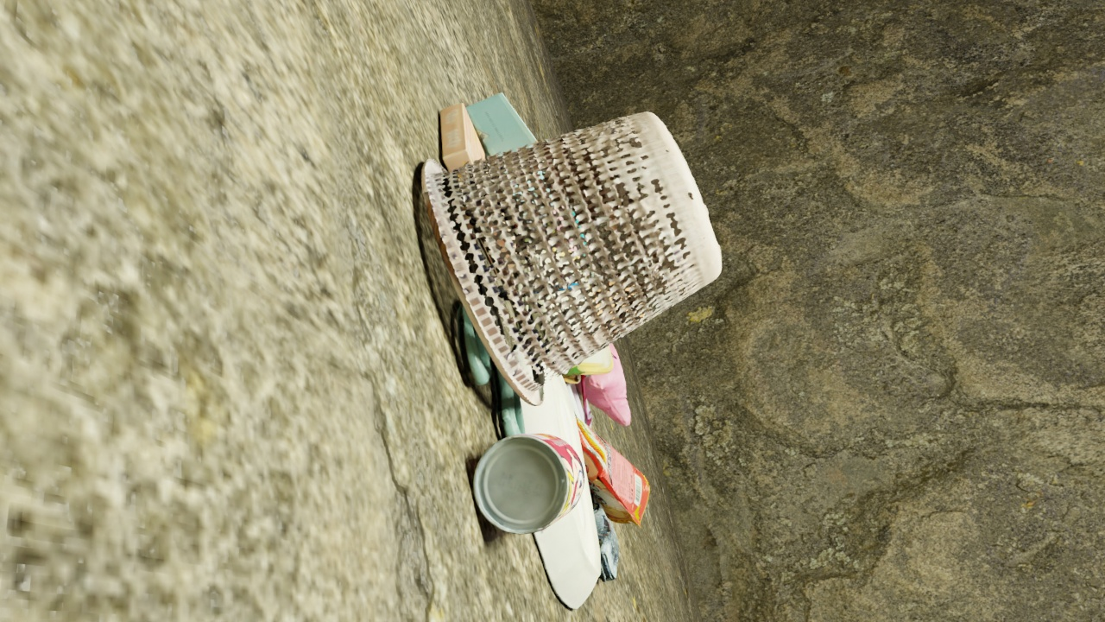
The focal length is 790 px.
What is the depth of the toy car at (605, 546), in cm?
92.8
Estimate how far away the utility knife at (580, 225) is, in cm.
108.4
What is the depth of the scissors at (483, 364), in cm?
67.6
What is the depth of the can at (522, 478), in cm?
56.9
